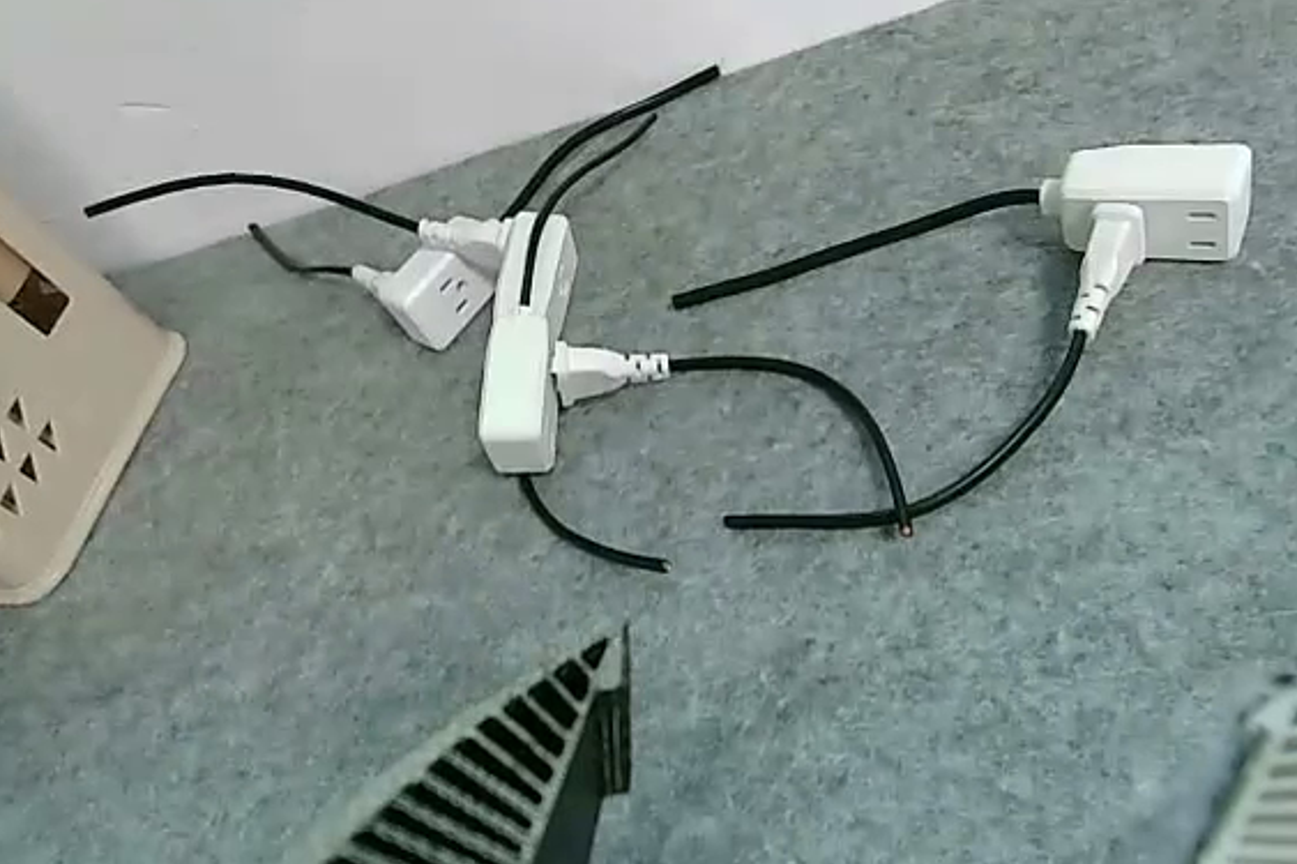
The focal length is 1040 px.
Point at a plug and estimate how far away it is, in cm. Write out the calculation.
Position in the image: (1187, 187)
Endpoints: (1146, 146), (1146, 256)
Size in pixels = 256 - 146 = 110 px
Physical size ≈ 3.1 cm
Depth = focal length × physical size / size in pixels = 1040 × 3.1 / 110 = 29.3 cm
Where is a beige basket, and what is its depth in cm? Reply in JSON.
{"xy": [56, 383], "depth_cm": 42.7}
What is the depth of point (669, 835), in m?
0.266
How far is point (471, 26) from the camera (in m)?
0.437
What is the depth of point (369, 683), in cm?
33.2
